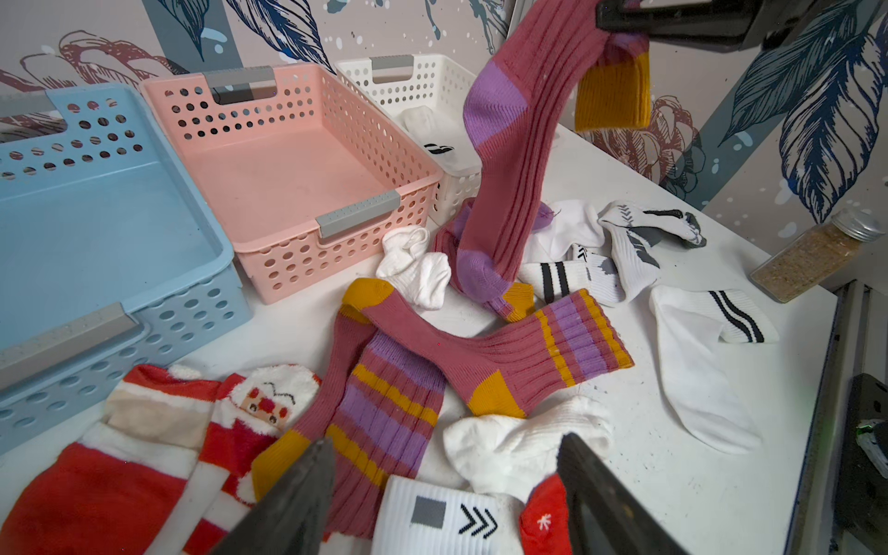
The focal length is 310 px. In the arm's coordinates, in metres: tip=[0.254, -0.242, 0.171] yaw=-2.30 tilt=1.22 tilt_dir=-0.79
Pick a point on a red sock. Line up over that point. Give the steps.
Red sock: pixel (544, 517)
Spot straight below the gripper: (405, 515)
Gap right in the image: about 0.098 m
Gap up in the image: about 0.002 m
Image right, in the arm's axes = (cos(yaw), sin(yaw)) = (cos(-2.30), sin(-2.30)) = (-0.666, -0.746)
Image up, in the arm's axes = (-sin(yaw), cos(yaw)) = (0.746, -0.666)
Move = gap right * image right + gap up * image up = 0.098 * (-0.666, -0.746) + 0.002 * (0.746, -0.666) = (-0.064, -0.074) m
New position = tip + move = (0.254, -0.242) + (-0.064, -0.074) = (0.190, -0.316) m
Length of the move = sqrt((-0.064)^2 + (-0.074)^2) = 0.098 m
Lined up to begin with (within 0.02 m)? 0.098 >= 0.02, so no
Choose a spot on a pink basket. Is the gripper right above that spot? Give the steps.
Pink basket: pixel (310, 174)
Spot straight below the gripper: (405, 515)
Gap right in the image: about -0.153 m
Gap up in the image: about 0.344 m
Image right, in the arm's axes = (cos(yaw), sin(yaw)) = (cos(-2.30), sin(-2.30)) = (-0.666, -0.746)
Image up, in the arm's axes = (-sin(yaw), cos(yaw)) = (0.746, -0.666)
Move = gap right * image right + gap up * image up = -0.153 * (-0.666, -0.746) + 0.344 * (0.746, -0.666) = (0.359, -0.115) m
New position = tip + move = (0.254, -0.242) + (0.359, -0.115) = (0.613, -0.357) m
Length of the move = sqrt(0.359^2 + (-0.115)^2) = 0.377 m
Lined up (within 0.02 m)? 0.377 >= 0.02, so no
